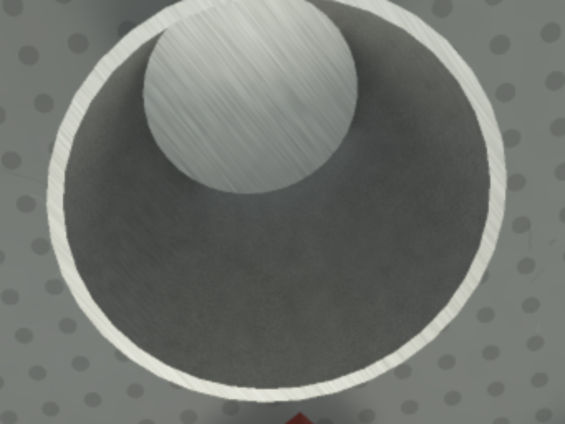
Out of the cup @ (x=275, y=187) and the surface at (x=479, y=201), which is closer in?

The surface at (x=479, y=201)

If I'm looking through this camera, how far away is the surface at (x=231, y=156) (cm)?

26.5 centimetres

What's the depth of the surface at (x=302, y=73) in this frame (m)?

0.258 metres

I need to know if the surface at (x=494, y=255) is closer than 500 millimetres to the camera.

Yes

